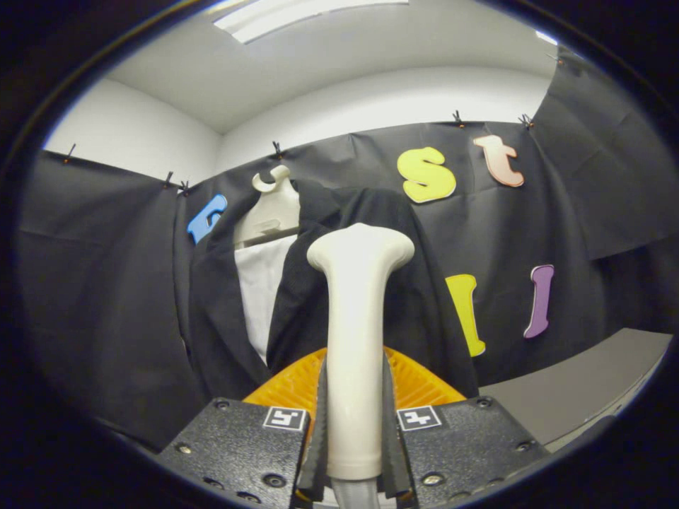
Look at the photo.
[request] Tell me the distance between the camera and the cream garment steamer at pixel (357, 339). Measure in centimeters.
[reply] roughly 11.4 centimetres
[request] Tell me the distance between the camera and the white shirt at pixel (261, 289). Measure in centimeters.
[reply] roughly 29.7 centimetres
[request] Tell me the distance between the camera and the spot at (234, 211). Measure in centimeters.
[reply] roughly 35.8 centimetres
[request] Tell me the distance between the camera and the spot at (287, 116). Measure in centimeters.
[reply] roughly 134.3 centimetres
